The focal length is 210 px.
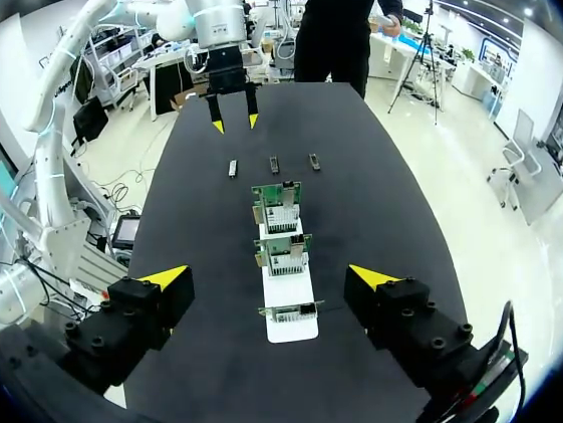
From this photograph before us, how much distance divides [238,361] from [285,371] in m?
0.076

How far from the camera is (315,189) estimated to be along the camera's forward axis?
45.1cm

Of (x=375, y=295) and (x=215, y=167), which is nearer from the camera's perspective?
(x=375, y=295)

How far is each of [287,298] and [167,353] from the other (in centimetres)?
24.1

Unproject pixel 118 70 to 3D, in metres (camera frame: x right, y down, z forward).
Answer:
(-2.658, -2.233, 2.097)

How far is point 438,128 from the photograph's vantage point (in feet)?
6.142

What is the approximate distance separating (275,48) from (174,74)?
117.5 centimetres

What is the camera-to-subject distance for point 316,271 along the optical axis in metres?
0.356

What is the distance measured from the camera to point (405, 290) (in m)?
0.071

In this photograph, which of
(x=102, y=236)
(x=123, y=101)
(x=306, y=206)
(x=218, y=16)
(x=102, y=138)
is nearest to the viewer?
(x=218, y=16)

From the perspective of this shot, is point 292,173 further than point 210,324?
Yes

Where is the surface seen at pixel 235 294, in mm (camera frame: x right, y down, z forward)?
(-77, 143, 337)

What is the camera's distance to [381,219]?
40.4cm

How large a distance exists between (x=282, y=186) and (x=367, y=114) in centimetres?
52.5

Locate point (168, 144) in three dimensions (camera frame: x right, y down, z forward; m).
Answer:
(-0.346, -0.201, 0.558)

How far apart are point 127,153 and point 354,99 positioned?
2.137 m

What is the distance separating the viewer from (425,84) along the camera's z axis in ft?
8.183

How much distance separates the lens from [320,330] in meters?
0.302

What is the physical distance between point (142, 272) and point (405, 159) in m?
1.931

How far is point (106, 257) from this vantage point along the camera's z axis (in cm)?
56.5

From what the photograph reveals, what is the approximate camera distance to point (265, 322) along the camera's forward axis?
312mm

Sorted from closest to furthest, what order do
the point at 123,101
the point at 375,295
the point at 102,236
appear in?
the point at 375,295 < the point at 102,236 < the point at 123,101
